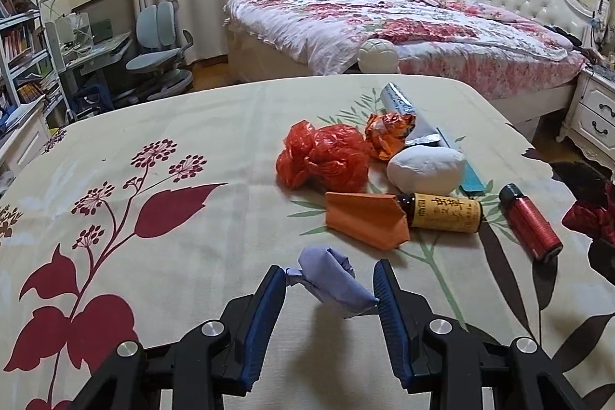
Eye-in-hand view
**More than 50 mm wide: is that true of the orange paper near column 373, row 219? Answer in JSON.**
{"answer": false}

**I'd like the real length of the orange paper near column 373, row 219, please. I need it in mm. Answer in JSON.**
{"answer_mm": 56}

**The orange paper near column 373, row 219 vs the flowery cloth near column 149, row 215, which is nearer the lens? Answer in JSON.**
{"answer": "orange paper"}

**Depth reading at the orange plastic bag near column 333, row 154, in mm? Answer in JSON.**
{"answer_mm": 209}

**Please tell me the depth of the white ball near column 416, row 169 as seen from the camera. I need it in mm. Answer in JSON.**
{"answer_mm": 206}

